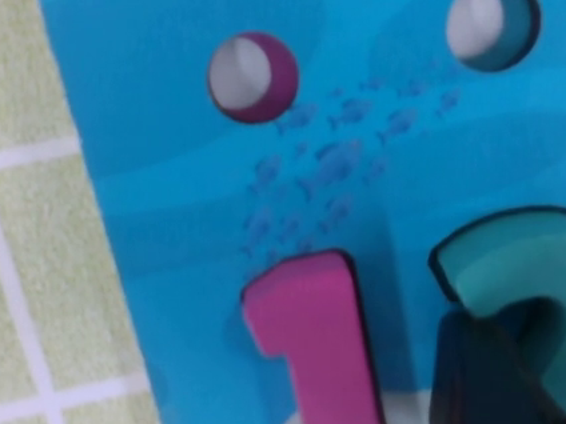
### Is the spot at (228, 339) more than 200 millimetres from where the picture was taken?
no

### Say the depth of the spot at (274, 352).
around 117 millimetres

### What's the depth of the spot at (4, 355) in this frame?
around 131 millimetres

